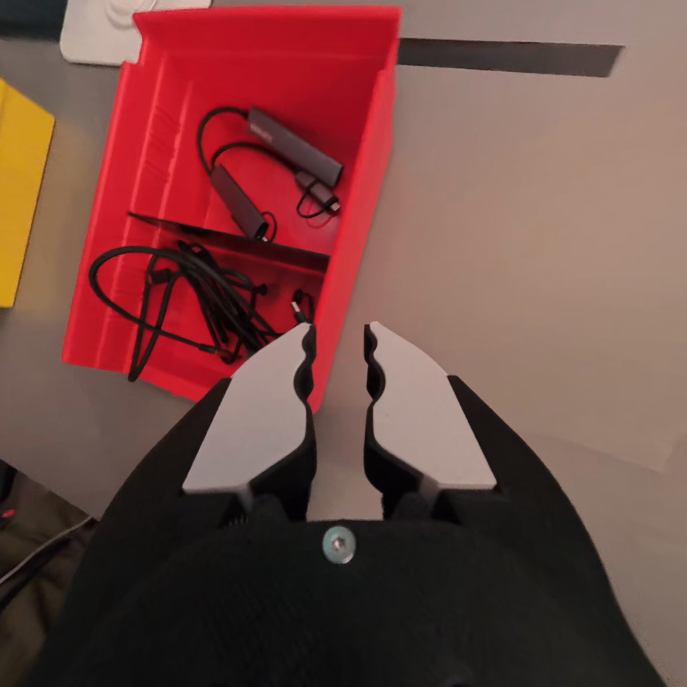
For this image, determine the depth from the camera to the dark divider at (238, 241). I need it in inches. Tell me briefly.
Looks like 9.6 in.
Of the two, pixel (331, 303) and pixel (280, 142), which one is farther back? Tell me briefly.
pixel (280, 142)
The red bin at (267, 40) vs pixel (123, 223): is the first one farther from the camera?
nope
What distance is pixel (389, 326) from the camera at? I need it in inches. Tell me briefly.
I'd estimate 10.7 in.
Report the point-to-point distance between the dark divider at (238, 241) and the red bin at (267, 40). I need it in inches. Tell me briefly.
approx 5.6 in
